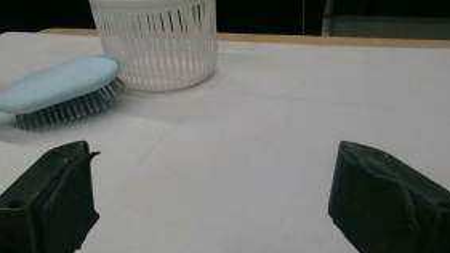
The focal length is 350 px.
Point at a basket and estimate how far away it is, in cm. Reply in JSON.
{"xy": [152, 13], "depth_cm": 30.9}
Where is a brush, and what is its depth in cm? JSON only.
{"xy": [63, 93], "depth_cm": 31.1}
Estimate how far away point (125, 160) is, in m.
0.266
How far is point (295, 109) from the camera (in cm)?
30.0
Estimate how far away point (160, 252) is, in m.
0.190
